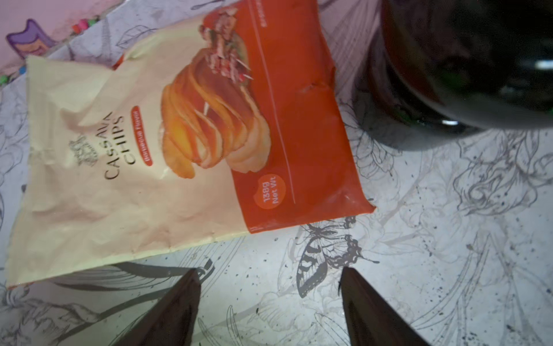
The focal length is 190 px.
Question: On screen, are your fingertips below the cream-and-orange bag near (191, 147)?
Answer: Yes.

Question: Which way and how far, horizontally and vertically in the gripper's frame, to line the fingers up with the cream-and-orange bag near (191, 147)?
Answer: Aligning the claw with the cream-and-orange bag near (191, 147) in the end effector's frame takes 70 mm to the left and 30 mm up.

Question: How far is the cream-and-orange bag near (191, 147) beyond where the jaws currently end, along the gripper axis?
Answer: 94 mm in the pointing direction.

